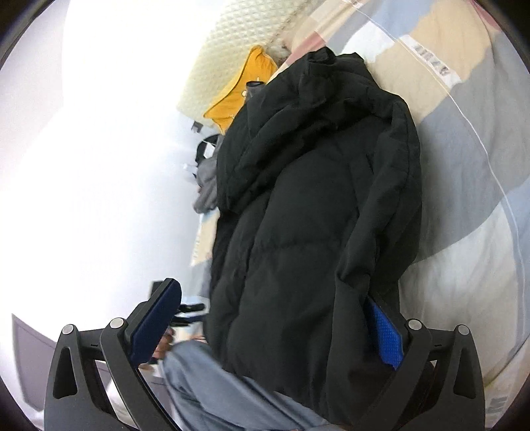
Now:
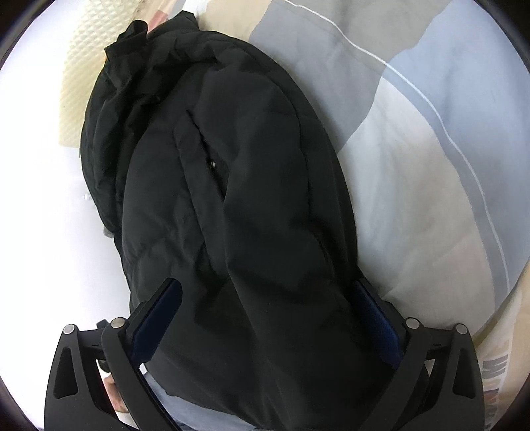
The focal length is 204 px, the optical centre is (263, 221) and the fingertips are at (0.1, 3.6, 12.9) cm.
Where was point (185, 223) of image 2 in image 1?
[347, 241]
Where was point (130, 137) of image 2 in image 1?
[298, 147]
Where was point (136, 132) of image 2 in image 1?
[305, 146]
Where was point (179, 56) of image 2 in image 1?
[366, 104]
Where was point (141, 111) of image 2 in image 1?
[318, 131]
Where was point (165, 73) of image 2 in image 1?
[349, 110]
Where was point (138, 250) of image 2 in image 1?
[285, 242]
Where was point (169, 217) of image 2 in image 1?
[336, 232]
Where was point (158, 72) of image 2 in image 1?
[344, 106]
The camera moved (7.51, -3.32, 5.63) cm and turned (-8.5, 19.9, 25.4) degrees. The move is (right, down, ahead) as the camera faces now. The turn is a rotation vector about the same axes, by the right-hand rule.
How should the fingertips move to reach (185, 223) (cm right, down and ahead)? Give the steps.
Same point in image 1: (347, 241)
Lens distortion: too large to triangulate
Depth: about 15.4 cm
Right of the camera: about -6.2 cm
Down from the camera: about 0.2 cm
Offset = (right, down, depth) - fingertips = (-6.2, 0.2, 15.4) - (0.1, 3.6, 12.9) = (-6.3, -3.4, 2.5) cm
If I closed now, would that point be between the fingertips? no
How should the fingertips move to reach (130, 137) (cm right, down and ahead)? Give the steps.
Same point in image 1: (298, 147)
Lens distortion: too large to triangulate
Depth: about 22.5 cm
Right of the camera: about -18.9 cm
Down from the camera: about -11.8 cm
Offset = (right, down, depth) - fingertips = (-18.9, -11.8, 22.5) - (0.1, 3.6, 12.9) = (-19.0, -15.4, 9.6) cm
If I closed now, would that point be between the fingertips? no
